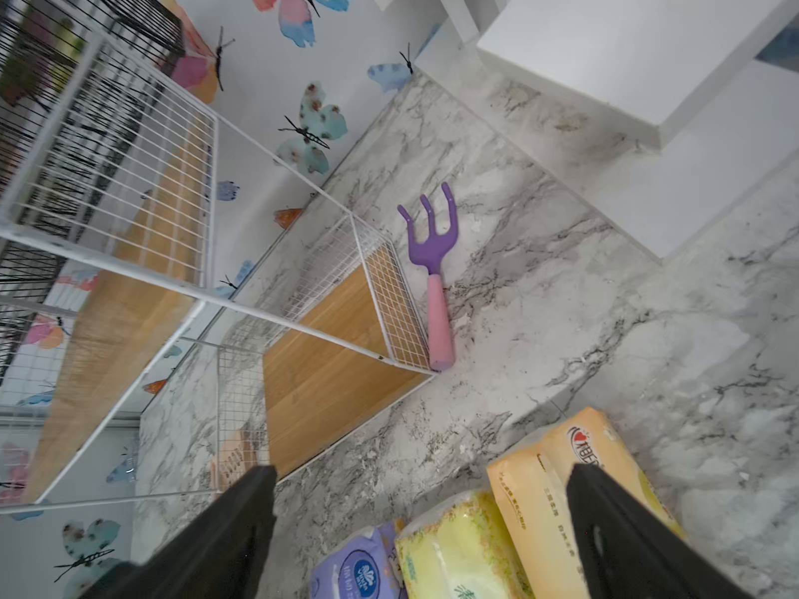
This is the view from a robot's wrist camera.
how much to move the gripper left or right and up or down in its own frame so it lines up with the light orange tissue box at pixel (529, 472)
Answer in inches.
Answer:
right 3.1in, down 4.7in
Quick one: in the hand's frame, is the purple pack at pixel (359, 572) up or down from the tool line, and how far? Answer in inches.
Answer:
down 9.5in
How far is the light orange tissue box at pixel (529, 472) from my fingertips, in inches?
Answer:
6.8in
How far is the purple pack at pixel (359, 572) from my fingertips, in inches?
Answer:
10.4in
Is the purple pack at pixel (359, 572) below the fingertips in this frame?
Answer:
yes
